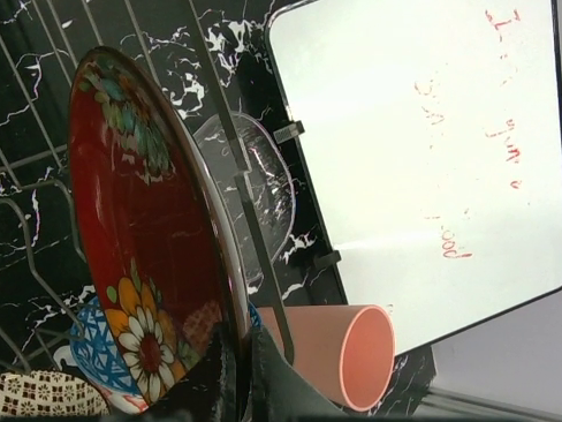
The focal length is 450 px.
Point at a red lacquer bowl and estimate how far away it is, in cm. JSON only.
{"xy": [154, 226], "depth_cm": 18.6}
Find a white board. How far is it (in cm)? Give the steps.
Pixel: (423, 93)
Opposite edges: (314, 189), (560, 110)
Size in the image = √((560 − 314)² + (189 − 110)²) = 258 px
Real size ≈ 28.9 cm
Depth = focal length × real size / size in the image = 450 × 28.9 / 258 = 50.4 cm
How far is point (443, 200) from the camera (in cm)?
50.6
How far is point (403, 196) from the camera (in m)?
0.497
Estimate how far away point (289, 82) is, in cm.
43.6
